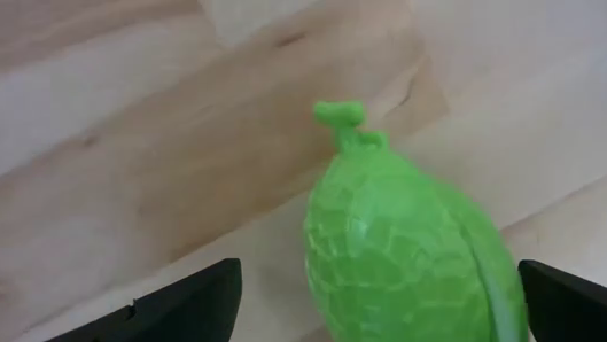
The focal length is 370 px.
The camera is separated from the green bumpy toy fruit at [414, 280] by nine centimetres.
